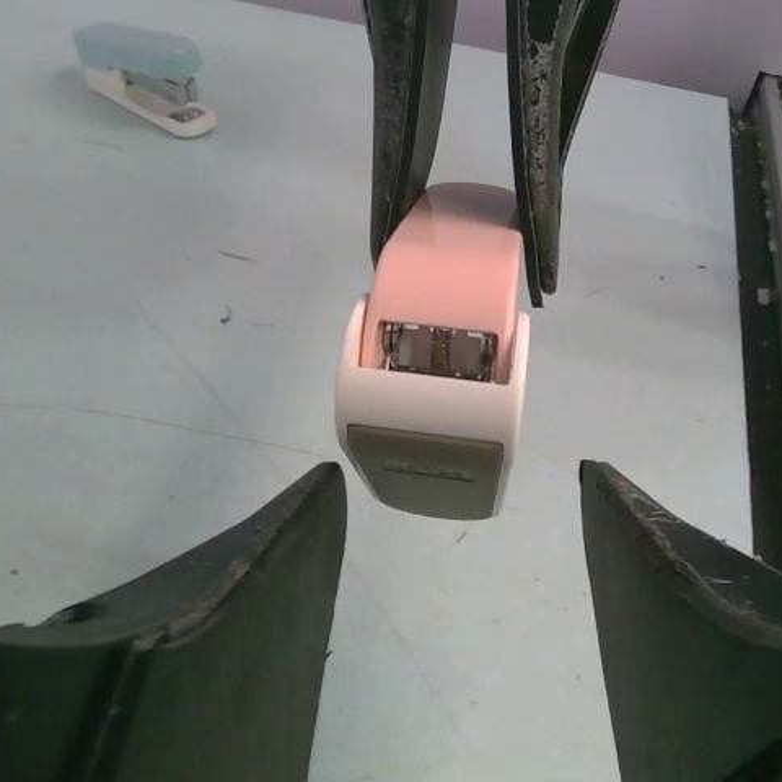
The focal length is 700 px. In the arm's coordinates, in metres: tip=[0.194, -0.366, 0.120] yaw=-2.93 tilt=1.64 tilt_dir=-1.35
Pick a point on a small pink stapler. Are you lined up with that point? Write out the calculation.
Small pink stapler: at (434, 349)
Where the gripper would land, going straight down: (462, 476)
Error right in the picture: about -0.009 m
Error up in the picture: about -0.012 m (as if seen from straight overhead; perspective puts the point's pixel above the landing spot)
Picture right, in the arm's axes = (cos(yaw), sin(yaw)) = (cos(-2.93), sin(-2.93)) = (-0.978, -0.210)
Picture up, in the arm's axes = (-sin(yaw), cos(yaw)) = (0.210, -0.978)
Move = error right * picture right + error up * picture up = -0.009 * (-0.978, -0.210) + (-0.012) * (0.210, -0.978) = (0.006, 0.014) m
Goal = tip + move = (0.194, -0.366) + (0.006, 0.014) = (0.200, -0.352) m
Length of the move = sqrt(0.006^2 + 0.014^2) = 0.015 m
Lined up (within 0.02 m)? 0.015 < 0.02, so yes
